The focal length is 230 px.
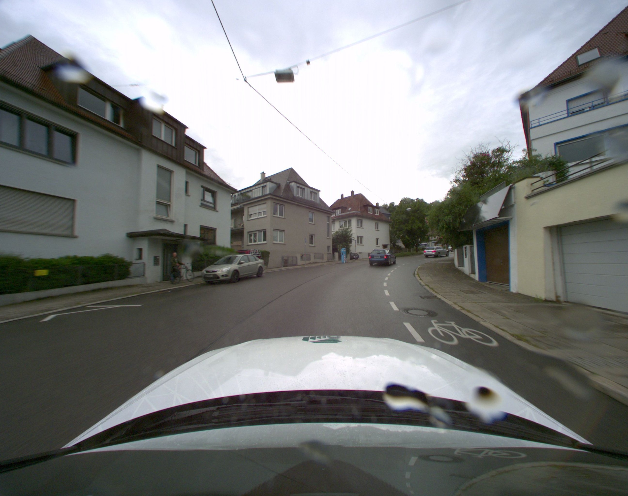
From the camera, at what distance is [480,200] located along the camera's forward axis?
35.9 ft

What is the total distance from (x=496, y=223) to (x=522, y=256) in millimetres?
1950

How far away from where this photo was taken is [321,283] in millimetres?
10157

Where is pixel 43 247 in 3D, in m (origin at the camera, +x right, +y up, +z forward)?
(-10.93, -0.02, 9.34)

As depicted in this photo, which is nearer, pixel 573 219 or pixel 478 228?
pixel 573 219

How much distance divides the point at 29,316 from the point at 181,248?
838 centimetres

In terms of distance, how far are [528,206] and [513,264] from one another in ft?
6.16

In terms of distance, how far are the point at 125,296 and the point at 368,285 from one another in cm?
937

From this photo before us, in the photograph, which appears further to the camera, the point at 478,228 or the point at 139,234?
the point at 139,234

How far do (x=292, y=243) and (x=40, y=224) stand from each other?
2090cm

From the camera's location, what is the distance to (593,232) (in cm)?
554

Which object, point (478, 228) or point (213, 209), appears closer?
point (478, 228)

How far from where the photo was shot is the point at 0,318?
19.3 ft

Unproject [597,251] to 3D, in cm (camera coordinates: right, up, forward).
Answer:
(649, -12, 546)

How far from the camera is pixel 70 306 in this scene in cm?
718

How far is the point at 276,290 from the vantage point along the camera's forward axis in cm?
885

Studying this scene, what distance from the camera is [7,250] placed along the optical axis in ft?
27.6

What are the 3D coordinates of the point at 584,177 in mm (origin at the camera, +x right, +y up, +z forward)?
(6056, 1547, 5355)

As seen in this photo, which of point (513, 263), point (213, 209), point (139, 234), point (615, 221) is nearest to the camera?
point (615, 221)

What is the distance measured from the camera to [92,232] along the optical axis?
10.9m

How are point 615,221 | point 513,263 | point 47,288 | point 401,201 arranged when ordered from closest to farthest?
point 615,221
point 513,263
point 47,288
point 401,201

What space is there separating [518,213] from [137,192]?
1710cm

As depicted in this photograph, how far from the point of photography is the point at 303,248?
30.2 meters
